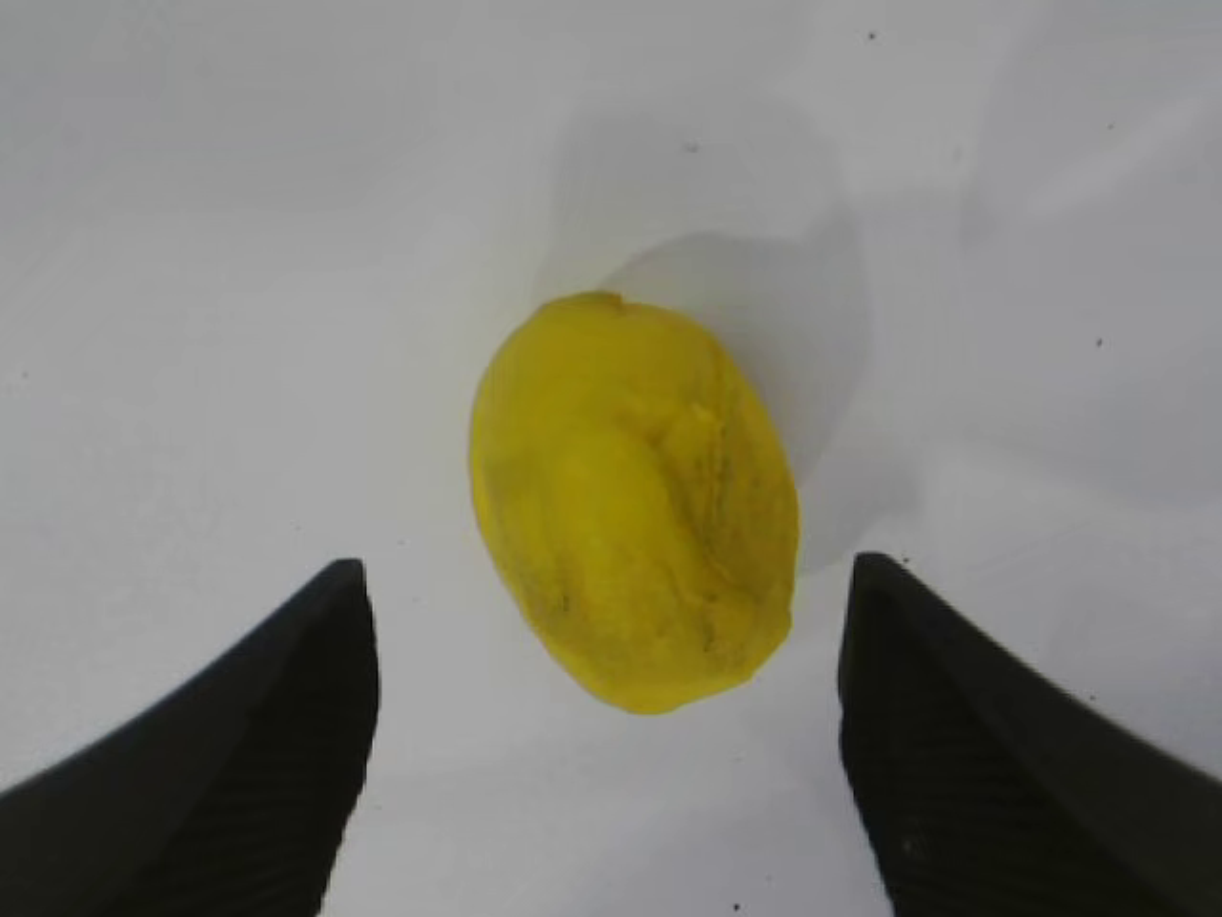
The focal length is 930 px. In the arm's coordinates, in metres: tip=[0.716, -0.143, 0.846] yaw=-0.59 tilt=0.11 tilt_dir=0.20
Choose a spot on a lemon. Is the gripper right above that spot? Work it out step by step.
Lemon: at (634, 501)
Going straight down, the gripper lands at: (591, 536)
Offset right in the picture ≈ 0.007 m
Offset up in the picture ≈ 0.004 m
Picture right, in the arm's axes = (cos(yaw), sin(yaw)) = (cos(-0.59), sin(-0.59)) = (0.831, -0.556)
Picture up, in the arm's axes = (-sin(yaw), cos(yaw)) = (0.556, 0.831)
Move = offset right * picture right + offset up * picture up = 0.007 * (0.831, -0.556) + 0.004 * (0.556, 0.831) = (0.008, -0.001) m
Target = tip + move = (0.716, -0.143) + (0.008, -0.001) = (0.724, -0.144) m
Length of the move = sqrt(0.008^2 + (-0.001)^2) = 0.008 m
Lined up (within 0.02 m)? 0.008 < 0.02, so yes
